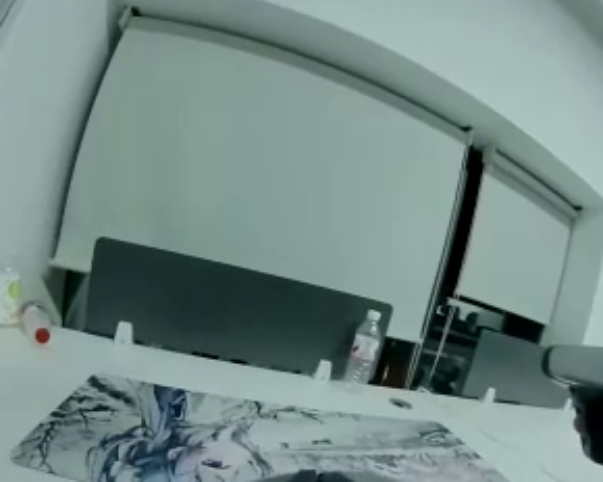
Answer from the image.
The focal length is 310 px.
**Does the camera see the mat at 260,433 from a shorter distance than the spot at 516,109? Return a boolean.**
True

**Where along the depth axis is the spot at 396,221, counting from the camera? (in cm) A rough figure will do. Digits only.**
108

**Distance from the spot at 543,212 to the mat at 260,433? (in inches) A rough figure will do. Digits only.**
64

